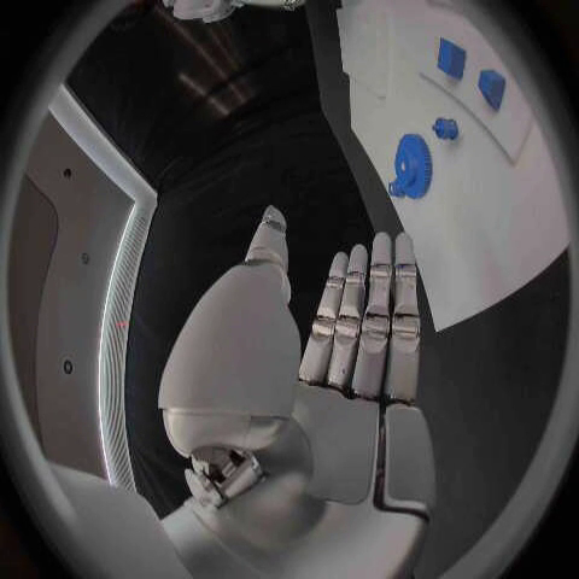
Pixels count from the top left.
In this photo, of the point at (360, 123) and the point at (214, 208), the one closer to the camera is the point at (360, 123).
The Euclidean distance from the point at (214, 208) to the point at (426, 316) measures 113.4 centimeters.
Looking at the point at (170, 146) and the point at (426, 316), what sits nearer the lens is the point at (426, 316).
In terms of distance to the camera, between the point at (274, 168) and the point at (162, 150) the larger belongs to the point at (162, 150).
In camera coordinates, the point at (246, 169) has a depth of 97.2 centimeters.
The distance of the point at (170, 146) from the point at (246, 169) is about 92.4 centimeters.
